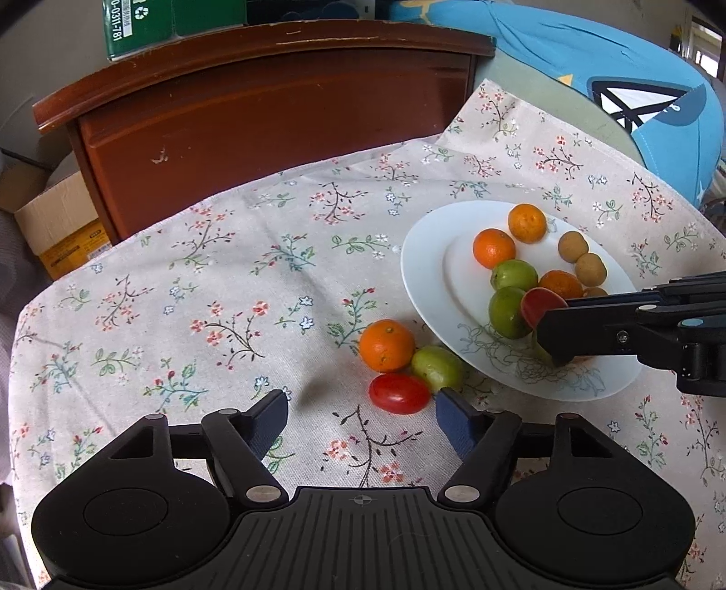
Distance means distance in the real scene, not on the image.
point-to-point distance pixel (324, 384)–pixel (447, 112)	14.9 inches
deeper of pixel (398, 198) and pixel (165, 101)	pixel (398, 198)
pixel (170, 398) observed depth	6.8 inches
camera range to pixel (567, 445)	2.8 inches
